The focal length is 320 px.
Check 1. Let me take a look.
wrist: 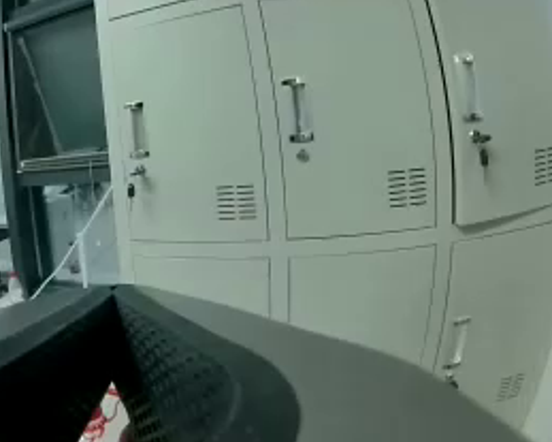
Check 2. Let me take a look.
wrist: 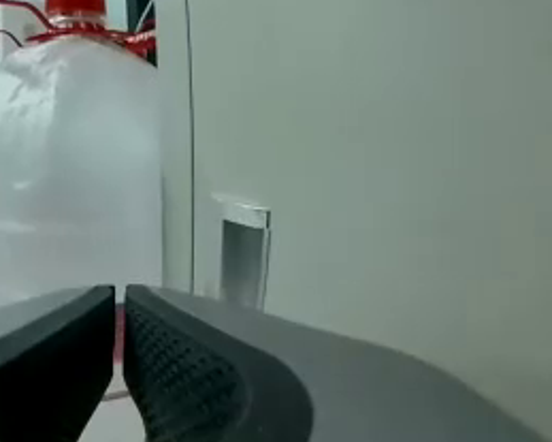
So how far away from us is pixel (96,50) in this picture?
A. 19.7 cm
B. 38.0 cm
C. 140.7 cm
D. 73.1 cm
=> A.
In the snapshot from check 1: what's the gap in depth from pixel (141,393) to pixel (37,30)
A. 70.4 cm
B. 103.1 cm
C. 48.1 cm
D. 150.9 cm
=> B.
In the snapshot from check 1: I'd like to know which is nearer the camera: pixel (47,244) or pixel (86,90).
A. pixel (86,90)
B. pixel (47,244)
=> A.
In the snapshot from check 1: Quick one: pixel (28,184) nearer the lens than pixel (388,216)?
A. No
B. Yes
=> A.
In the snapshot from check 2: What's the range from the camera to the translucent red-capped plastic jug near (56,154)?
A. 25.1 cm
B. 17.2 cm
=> B.
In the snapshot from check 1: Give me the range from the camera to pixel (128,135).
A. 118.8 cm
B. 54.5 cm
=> B.
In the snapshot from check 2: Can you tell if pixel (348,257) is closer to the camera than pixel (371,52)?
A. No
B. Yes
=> A.
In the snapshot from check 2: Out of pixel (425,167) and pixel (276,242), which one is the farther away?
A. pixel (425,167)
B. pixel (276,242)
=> B.
